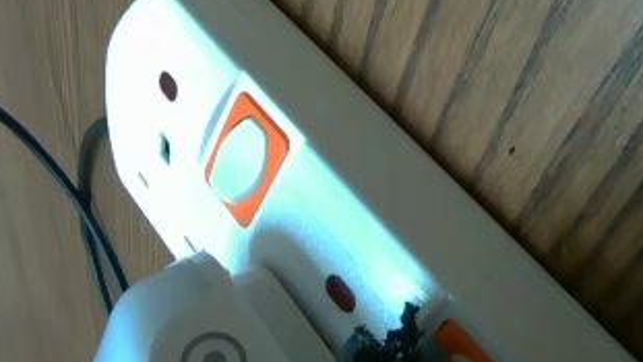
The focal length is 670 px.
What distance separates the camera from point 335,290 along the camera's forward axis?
11.2 cm

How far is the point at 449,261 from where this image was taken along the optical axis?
103 millimetres

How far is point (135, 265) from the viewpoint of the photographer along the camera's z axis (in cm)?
31.1

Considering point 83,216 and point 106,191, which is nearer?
point 106,191

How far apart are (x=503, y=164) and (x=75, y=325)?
0.458m

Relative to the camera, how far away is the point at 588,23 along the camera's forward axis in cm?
8.2

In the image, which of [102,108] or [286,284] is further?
[102,108]

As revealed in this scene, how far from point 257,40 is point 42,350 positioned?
68.2 centimetres

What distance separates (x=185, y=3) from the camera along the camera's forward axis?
133 mm

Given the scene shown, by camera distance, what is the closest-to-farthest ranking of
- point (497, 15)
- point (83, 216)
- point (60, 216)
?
point (497, 15)
point (83, 216)
point (60, 216)

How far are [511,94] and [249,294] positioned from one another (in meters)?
0.052

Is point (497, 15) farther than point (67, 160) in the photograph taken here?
No

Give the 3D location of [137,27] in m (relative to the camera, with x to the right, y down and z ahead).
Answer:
(-0.037, -0.031, 0.140)

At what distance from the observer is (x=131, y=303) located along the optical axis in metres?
0.107

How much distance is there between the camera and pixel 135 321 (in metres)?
0.105

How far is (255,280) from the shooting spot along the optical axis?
11.5 centimetres

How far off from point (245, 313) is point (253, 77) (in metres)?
0.042

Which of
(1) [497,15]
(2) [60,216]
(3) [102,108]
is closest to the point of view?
(1) [497,15]

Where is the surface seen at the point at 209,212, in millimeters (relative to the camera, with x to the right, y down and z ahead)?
(-22, 6, 139)

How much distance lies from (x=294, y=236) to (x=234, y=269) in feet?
0.084

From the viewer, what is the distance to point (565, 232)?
0.099 m

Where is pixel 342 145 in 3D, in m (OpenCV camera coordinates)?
(0.004, -0.006, 0.115)

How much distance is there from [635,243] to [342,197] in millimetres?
46
